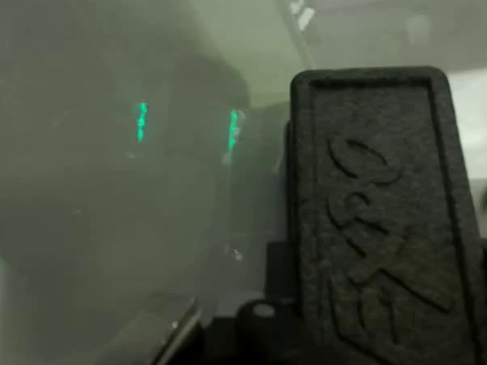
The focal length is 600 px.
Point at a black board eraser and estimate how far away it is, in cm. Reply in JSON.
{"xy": [394, 240], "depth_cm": 15.4}
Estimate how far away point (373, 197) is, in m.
0.161
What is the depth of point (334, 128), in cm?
17.4
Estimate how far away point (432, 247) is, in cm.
15.5
